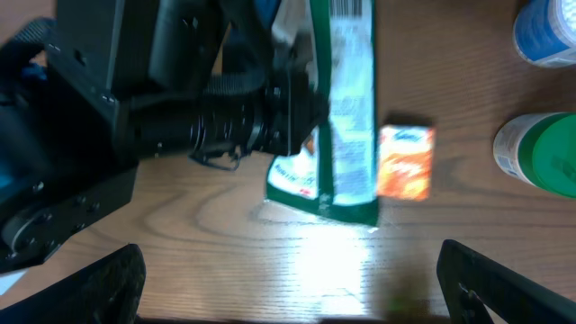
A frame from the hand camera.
Using the wrist camera's axes, express the position of the small orange box at pixel (407,140) relative to the barcode at pixel (502,160) as left/right, up/down and forward/back distances. I need it in centimeters. No need to be exact. Positive means right and down and forward. Answer in JSON.
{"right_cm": -9, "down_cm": -2, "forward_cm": 2}
Quick one: the small orange box at pixel (407,140) narrower than 8 cm? Answer in JSON.
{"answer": true}
